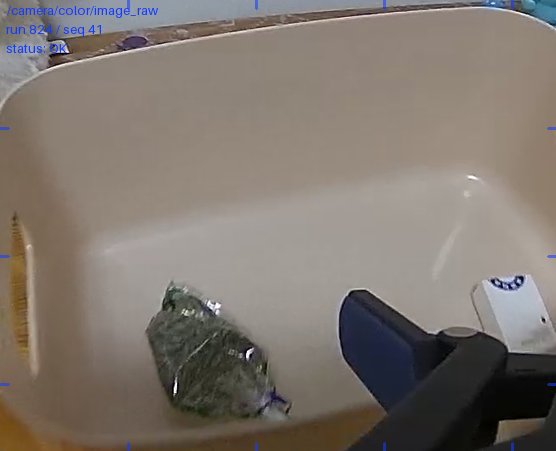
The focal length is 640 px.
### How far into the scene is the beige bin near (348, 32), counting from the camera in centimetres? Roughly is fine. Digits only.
32

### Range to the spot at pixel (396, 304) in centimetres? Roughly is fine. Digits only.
34

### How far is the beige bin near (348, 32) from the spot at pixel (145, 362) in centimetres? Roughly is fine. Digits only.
20

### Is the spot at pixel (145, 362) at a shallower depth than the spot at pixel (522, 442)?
Nope.

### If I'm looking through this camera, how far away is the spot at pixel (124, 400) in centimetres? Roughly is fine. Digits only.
29

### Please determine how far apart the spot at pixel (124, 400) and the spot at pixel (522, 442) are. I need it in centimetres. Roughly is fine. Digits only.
24

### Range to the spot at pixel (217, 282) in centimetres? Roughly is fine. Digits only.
34

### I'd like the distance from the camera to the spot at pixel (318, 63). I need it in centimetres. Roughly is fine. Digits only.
33

